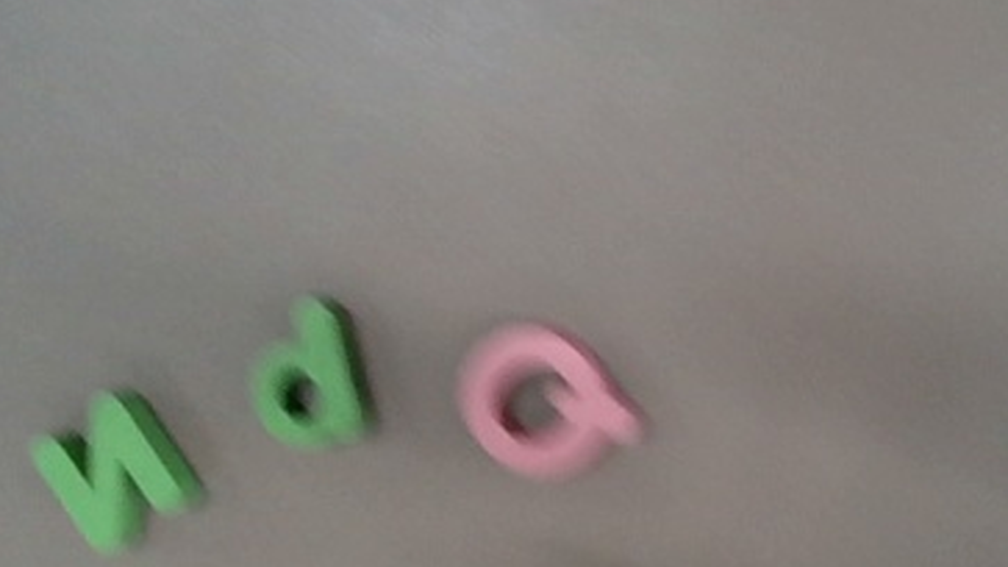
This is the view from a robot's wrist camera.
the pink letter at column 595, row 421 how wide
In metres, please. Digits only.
0.033

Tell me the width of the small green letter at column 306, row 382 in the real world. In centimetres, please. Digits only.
2.6

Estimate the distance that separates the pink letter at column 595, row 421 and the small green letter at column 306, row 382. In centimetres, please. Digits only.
7.1

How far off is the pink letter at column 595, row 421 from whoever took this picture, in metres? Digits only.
0.242

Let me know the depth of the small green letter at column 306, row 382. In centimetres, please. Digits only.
25.7

